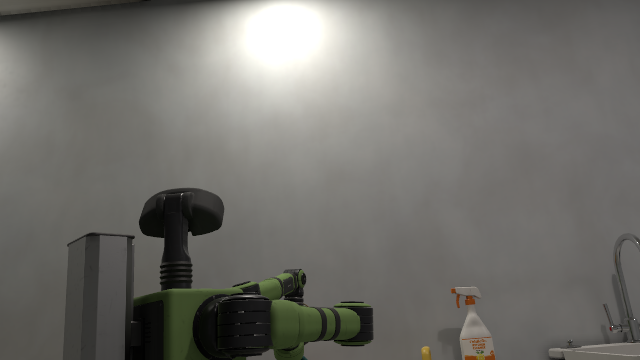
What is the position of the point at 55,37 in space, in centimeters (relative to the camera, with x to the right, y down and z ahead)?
(-115.9, -62.4, 232.6)

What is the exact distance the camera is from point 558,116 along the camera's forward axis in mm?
2111

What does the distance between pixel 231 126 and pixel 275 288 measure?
2.936 ft

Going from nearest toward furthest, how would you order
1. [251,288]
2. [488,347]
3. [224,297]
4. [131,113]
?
[224,297] < [251,288] < [488,347] < [131,113]

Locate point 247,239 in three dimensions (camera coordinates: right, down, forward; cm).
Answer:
(-27.8, 22.8, 203.6)

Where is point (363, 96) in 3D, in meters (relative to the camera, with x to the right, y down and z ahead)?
(0.178, -0.342, 2.176)

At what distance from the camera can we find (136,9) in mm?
2345

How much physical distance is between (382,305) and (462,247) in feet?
1.216

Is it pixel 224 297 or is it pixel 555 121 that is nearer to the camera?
pixel 224 297

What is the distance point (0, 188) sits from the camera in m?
2.144

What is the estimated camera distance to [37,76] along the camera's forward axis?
227.7 cm

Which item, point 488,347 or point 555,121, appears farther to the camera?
point 555,121

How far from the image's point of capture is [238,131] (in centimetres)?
216.1

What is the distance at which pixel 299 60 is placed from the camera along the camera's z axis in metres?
2.236

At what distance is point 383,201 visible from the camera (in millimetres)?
2051

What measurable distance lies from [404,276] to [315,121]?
70.7cm

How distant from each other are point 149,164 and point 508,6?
163.9cm

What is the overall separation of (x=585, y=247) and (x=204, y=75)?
1647 mm

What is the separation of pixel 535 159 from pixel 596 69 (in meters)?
0.475

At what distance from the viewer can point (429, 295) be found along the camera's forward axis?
1.945 m

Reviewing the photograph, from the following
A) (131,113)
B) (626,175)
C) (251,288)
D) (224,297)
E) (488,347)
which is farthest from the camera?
(131,113)

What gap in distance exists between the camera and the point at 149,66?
2.264 meters

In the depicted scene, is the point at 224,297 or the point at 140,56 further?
the point at 140,56
